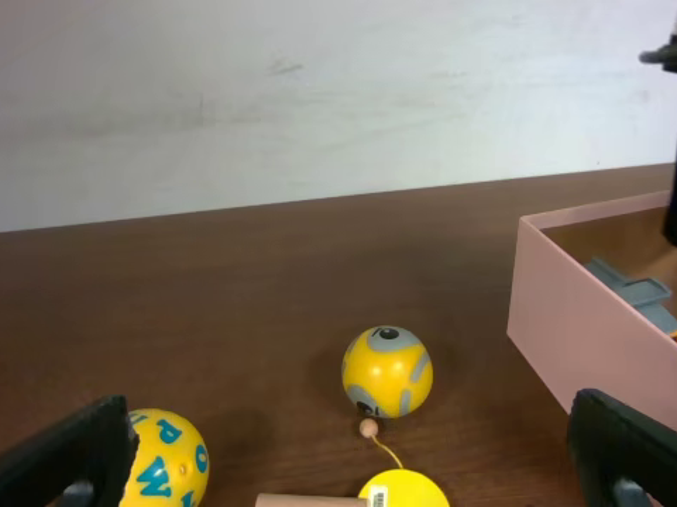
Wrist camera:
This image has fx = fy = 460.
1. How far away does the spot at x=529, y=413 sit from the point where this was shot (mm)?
288 mm
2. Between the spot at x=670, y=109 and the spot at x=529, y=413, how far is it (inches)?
20.3 in
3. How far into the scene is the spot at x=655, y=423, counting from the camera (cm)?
7.3 cm
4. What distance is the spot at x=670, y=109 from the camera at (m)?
0.577 m
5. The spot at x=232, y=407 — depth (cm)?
32.2 cm
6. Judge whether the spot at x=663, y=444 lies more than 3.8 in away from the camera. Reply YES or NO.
NO
